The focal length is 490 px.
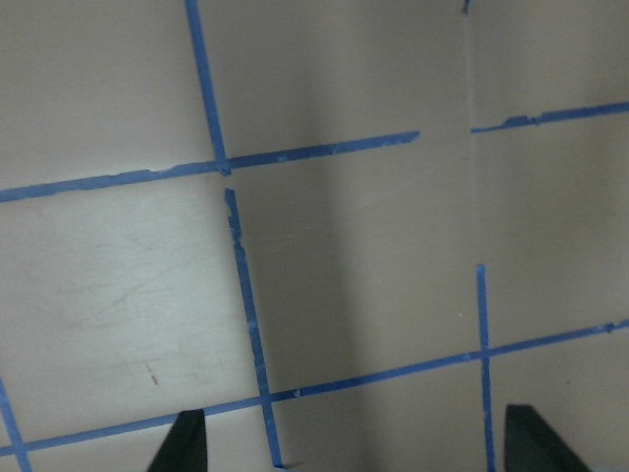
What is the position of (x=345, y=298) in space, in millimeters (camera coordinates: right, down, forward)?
(31, 63, 490)

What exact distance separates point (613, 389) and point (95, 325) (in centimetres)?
58.3

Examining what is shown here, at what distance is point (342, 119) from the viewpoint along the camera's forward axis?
0.448 m

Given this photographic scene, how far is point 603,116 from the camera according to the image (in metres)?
0.493

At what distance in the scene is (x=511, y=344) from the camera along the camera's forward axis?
0.537 meters

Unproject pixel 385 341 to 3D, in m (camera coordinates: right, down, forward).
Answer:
(0.074, 0.110, 0.509)

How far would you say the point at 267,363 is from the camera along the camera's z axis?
1.615 feet

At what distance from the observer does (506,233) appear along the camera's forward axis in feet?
1.655

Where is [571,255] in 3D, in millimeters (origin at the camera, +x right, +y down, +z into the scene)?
(277, 22, 524)

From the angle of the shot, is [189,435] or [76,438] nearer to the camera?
[189,435]

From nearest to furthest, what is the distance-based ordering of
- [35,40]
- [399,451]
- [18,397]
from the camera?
[35,40] < [18,397] < [399,451]

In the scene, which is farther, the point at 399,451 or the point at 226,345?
the point at 399,451

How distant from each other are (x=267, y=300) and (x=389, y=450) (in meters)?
0.229

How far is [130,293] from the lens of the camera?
17.78 inches

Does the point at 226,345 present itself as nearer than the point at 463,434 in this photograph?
Yes

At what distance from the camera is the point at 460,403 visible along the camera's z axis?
544 millimetres

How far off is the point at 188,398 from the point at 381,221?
26.1 cm

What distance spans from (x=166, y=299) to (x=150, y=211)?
0.276 feet

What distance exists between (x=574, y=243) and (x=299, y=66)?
343 mm

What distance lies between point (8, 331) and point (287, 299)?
0.837 ft

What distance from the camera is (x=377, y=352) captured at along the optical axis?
51.1cm

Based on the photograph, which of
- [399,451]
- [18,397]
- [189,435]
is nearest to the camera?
[189,435]

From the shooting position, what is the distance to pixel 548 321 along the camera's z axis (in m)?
0.539
